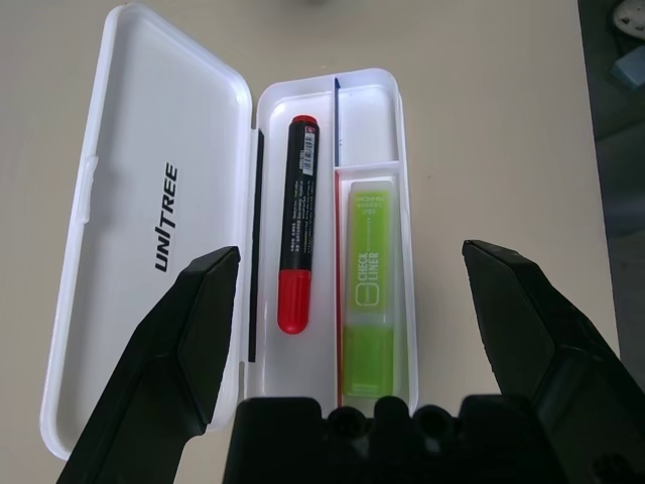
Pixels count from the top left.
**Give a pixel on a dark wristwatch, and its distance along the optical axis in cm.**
Not in frame

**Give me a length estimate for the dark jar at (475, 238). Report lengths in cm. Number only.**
Not visible

